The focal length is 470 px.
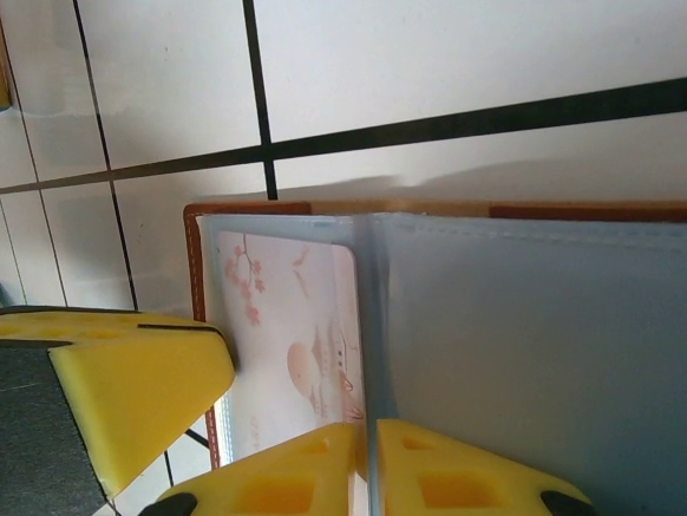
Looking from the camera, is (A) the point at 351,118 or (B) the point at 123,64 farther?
(B) the point at 123,64

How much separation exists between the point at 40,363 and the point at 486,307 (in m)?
0.089

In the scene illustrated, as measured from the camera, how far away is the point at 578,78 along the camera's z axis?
0.063 metres

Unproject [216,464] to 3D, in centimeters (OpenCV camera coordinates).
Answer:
(-4.4, 7.1, 15.8)

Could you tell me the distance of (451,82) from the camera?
0.248 ft

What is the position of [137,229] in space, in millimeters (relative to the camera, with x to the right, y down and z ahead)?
(-76, -10, 174)

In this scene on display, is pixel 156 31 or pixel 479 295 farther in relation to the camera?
pixel 156 31

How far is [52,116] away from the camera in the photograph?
0.213 meters

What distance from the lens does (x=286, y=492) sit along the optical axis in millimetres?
70

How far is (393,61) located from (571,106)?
0.032m

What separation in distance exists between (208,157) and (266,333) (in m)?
0.051

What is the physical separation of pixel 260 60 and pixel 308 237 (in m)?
0.043

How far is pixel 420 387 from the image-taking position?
8.7cm

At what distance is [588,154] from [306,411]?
0.081m

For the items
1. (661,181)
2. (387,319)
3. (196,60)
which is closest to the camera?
(661,181)

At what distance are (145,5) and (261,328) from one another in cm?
9.9

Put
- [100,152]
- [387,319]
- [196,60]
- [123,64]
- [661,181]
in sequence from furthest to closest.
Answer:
[100,152]
[123,64]
[196,60]
[387,319]
[661,181]

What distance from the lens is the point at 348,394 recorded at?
0.320 feet

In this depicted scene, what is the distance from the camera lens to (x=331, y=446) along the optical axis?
0.077 meters

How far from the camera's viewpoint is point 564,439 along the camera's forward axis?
2.69 inches

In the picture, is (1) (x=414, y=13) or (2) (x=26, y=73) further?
(2) (x=26, y=73)

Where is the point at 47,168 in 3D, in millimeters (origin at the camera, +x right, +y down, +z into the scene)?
(-146, -44, 233)

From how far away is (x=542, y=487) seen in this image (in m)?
0.062
